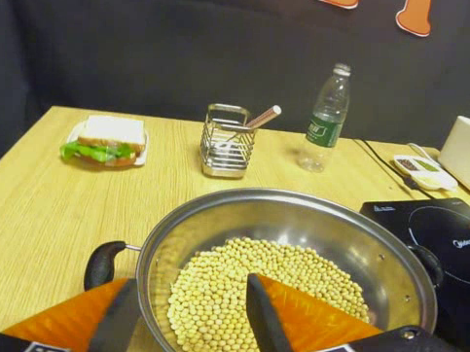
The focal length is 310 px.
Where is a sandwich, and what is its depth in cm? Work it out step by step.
Pixel: (111, 139)
Edge pixels: (73, 136), (145, 145)
Size in the image = √((145 − 73)² + (145 − 136)²) = 73 px
Real size ≈ 10.9 cm
Depth = focal length × real size / size in the image = 310 × 10.9 / 73 = 46.3 cm
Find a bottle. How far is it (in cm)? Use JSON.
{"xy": [323, 131], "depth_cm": 52.4}
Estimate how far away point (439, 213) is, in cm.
34.7
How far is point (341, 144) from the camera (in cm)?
69.5
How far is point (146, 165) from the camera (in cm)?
48.2
